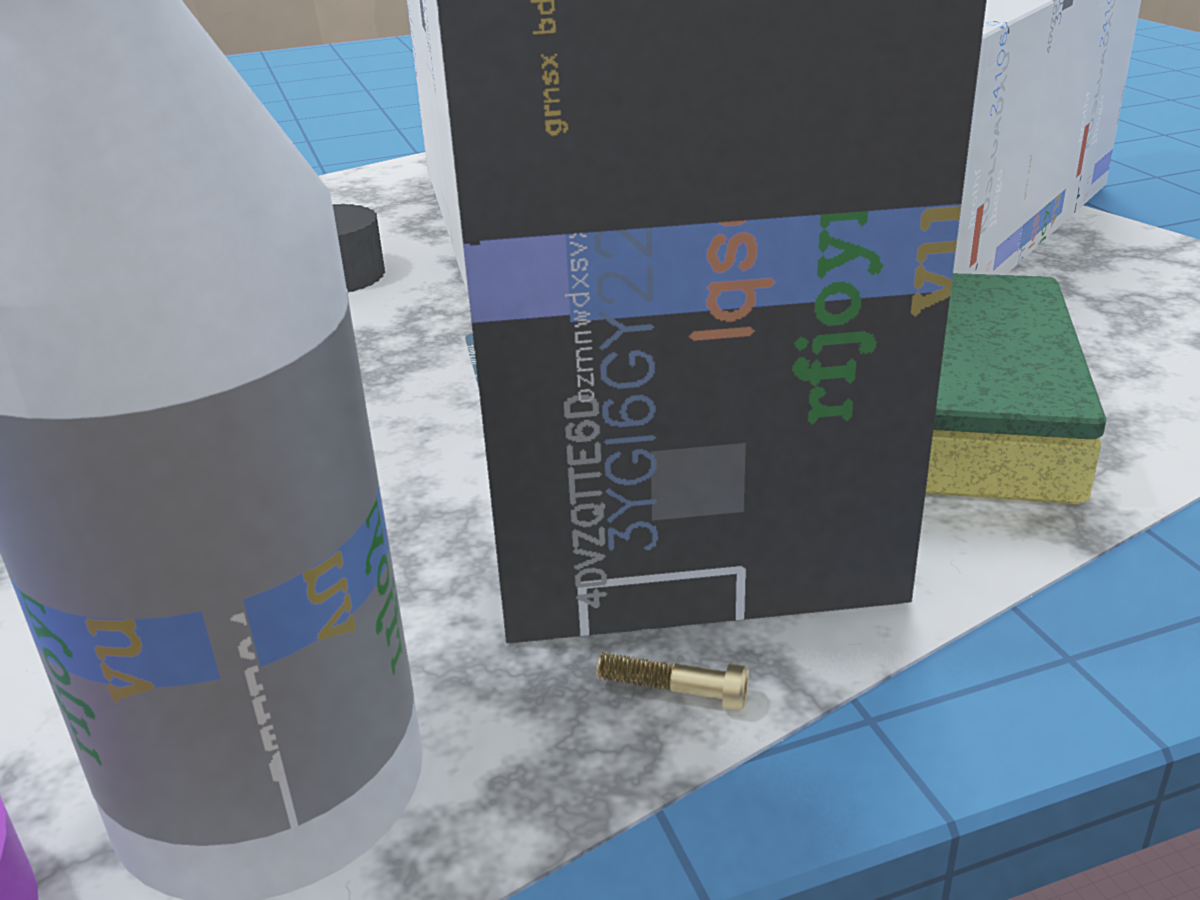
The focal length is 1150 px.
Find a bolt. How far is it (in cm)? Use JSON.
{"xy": [678, 678], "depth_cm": 23.7}
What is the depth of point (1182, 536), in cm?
28.4
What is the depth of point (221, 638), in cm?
17.4
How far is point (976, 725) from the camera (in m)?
0.233
